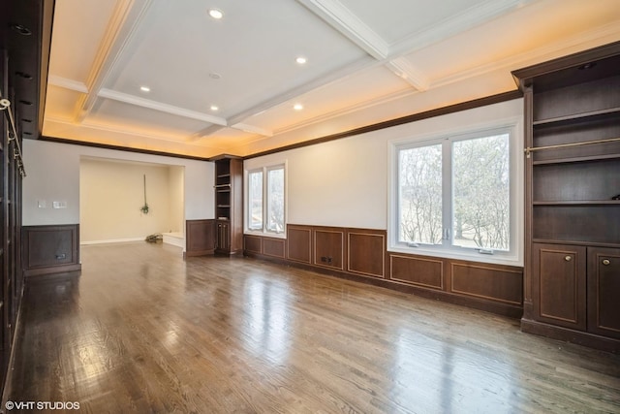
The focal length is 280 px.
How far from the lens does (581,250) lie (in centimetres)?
269

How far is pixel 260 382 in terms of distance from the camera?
2082mm

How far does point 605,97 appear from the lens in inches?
108

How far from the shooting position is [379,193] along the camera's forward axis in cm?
465

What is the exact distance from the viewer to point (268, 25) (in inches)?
107

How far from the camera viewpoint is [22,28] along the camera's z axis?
1780 mm

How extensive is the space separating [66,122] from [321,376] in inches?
271

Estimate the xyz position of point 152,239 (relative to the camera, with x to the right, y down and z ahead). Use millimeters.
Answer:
(-5822, 1218, 10375)

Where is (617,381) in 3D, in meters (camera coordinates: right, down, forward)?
(2.31, 1.31, 2.11)

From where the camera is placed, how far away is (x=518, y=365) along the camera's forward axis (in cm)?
233

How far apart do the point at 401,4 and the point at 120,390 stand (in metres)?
3.75

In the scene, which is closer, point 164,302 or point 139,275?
point 164,302

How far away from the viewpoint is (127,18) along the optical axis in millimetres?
2514

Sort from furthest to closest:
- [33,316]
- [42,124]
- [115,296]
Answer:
[42,124] > [115,296] > [33,316]

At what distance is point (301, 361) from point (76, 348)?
2057mm

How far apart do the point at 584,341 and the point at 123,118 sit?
768 centimetres

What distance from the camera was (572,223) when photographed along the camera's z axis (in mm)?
2924

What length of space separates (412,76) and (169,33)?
2.85 m

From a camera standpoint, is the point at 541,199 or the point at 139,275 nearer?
the point at 541,199

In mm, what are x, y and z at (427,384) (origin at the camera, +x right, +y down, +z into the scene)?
(869, 1308, 2070)

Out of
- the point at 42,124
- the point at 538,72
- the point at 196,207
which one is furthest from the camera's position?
the point at 196,207

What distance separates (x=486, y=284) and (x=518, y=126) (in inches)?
76.6

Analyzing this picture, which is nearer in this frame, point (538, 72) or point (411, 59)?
point (538, 72)
